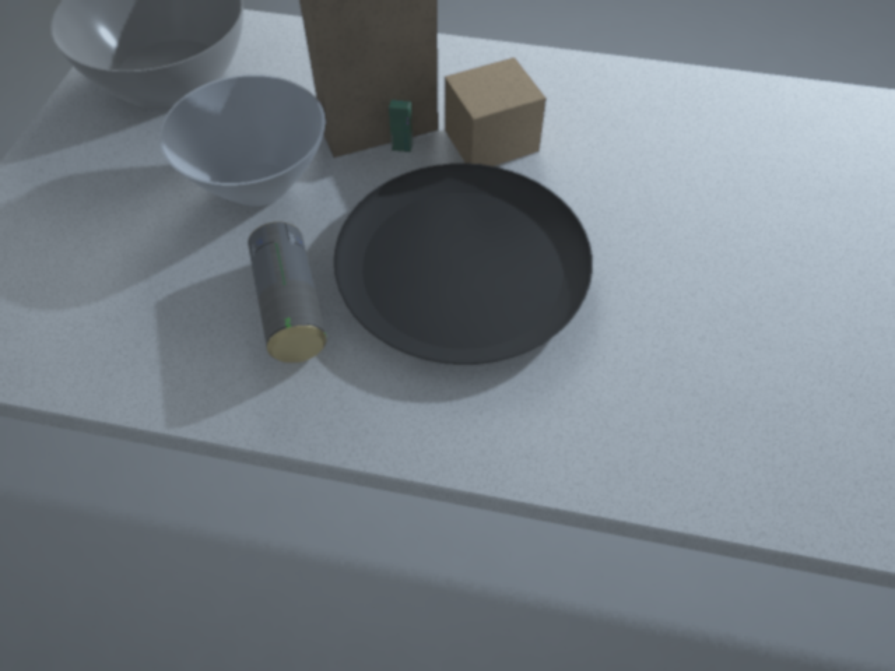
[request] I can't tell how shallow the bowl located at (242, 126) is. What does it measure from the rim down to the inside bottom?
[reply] approximately 7.8 centimeters
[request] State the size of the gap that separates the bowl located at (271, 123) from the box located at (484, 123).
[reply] approximately 13.6 centimeters
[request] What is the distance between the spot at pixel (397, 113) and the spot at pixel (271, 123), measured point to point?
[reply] approximately 13.8 centimeters
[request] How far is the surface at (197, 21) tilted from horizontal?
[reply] approximately 56 degrees
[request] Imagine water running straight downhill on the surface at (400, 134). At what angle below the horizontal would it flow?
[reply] approximately 90 degrees
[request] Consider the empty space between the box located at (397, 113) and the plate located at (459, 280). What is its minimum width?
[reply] approximately 4.8 centimeters
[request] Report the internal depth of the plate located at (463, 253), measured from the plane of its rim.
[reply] approximately 1.8 centimeters
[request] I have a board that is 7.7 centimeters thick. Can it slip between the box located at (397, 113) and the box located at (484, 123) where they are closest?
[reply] nope
